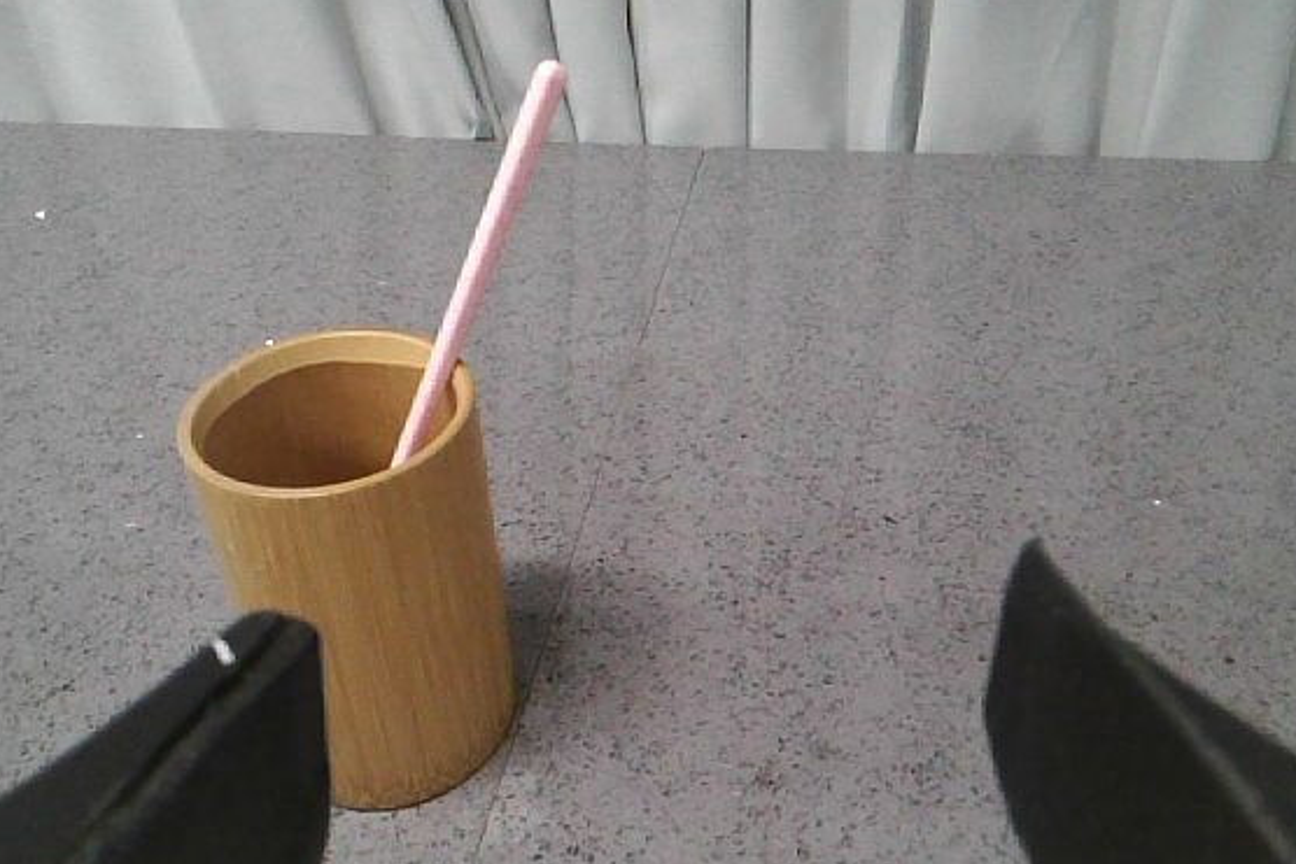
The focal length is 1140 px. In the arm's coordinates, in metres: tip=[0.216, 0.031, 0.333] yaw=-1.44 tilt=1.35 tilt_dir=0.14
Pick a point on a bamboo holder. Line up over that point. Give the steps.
Bamboo holder: at (362, 548)
Spot straight below the gripper: below the image
Error right in the image ~ -0.083 m
Error up in the image ~ 0.150 m
Image right, in the arm's axes = (cos(yaw), sin(yaw)) = (cos(-1.44), sin(-1.44)) = (0.130, -0.991)
Image up, in the arm's axes = (-sin(yaw), cos(yaw)) = (0.991, 0.130)
Move = error right * image right + error up * image up = -0.083 * (0.130, -0.991) + 0.150 * (0.991, 0.130) = (0.138, 0.102) m
Goal = tip + move = (0.216, 0.031) + (0.138, 0.102) = (0.354, 0.133) m
Distance to move = sqrt(0.138**2 + 0.102**2) = 0.172 m
Already lined up (within 0.02 m)? 0.172 >= 0.02, so no
